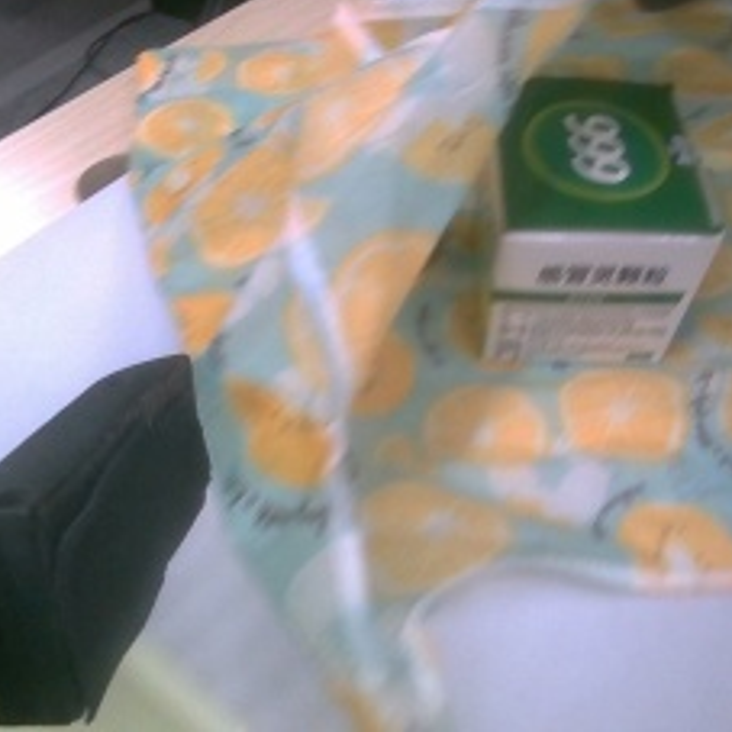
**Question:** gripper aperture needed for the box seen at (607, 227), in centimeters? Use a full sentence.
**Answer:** A gripper closing on the box seen at (607, 227) needs an opening of about 7.4 cm.

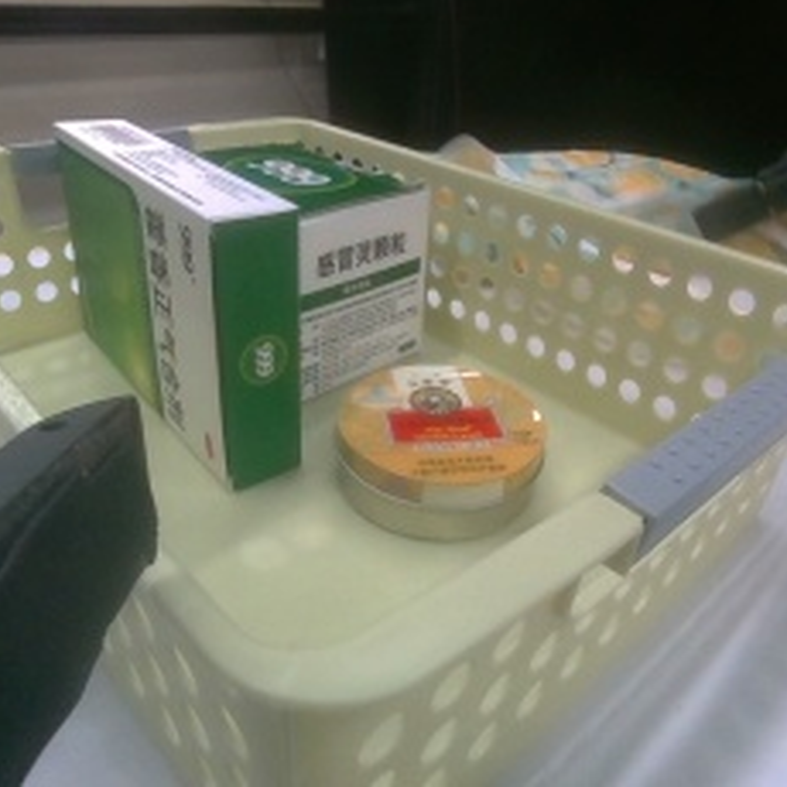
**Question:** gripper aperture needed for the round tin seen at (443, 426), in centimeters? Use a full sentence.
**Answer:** A gripper closing on the round tin seen at (443, 426) needs an opening of about 6.4 cm.

